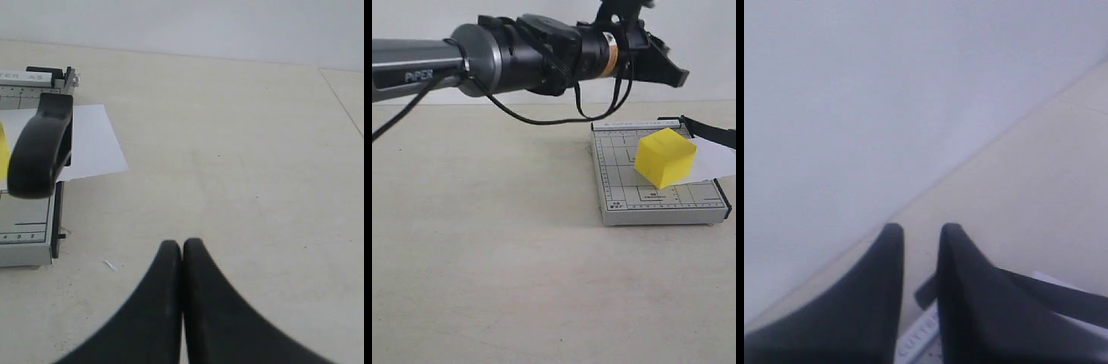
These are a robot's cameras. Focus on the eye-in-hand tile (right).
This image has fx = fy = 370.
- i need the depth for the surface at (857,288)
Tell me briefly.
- Roughly 7.8cm.
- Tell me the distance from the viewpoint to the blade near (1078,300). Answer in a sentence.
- The depth is 26.3cm.
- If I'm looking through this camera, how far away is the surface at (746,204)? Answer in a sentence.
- The depth is 32.1cm.
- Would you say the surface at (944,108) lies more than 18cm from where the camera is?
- yes
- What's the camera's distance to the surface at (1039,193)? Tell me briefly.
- Somewhere near 47.5cm.
